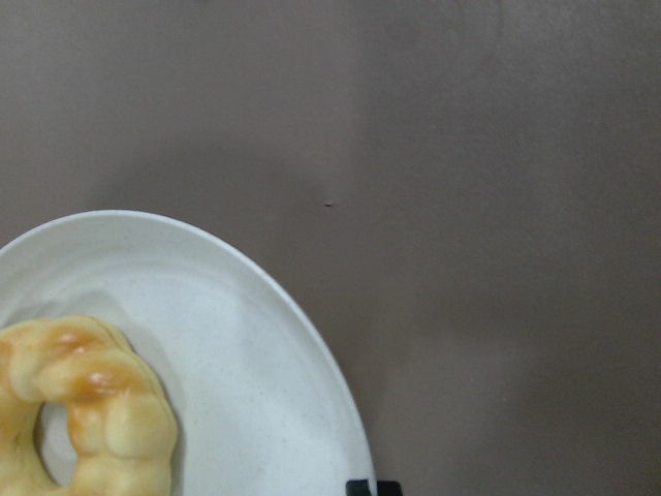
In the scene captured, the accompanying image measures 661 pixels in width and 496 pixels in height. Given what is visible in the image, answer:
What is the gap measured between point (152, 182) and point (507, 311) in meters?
0.206

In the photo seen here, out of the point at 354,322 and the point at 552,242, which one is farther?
the point at 354,322

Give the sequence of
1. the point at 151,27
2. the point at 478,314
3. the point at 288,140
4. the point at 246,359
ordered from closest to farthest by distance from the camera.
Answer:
the point at 246,359 < the point at 478,314 < the point at 288,140 < the point at 151,27

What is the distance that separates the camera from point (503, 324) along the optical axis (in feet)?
0.697

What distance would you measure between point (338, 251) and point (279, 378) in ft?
0.244

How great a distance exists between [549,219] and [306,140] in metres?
0.121

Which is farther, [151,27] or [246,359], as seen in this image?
[151,27]

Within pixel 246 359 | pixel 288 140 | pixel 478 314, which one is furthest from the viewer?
pixel 288 140

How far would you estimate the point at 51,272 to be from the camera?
20.3cm

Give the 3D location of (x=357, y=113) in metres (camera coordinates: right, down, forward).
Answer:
(0.013, -0.065, 0.234)

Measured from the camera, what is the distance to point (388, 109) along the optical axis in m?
0.228

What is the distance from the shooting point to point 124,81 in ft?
0.931

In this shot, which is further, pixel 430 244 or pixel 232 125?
pixel 232 125

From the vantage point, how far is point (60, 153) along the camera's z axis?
305mm

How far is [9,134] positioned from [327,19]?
23.3cm

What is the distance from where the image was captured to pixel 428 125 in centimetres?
22.2

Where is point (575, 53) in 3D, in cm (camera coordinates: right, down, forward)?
(10.2, -8.1, 19.9)

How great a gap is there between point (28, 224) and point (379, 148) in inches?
9.64

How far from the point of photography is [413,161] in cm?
22.5

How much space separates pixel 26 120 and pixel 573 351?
0.348 meters

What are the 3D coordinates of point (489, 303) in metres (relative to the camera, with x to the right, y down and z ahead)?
(0.071, 0.026, 0.215)

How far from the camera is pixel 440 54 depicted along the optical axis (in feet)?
0.718

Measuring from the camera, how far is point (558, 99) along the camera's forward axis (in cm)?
20.3
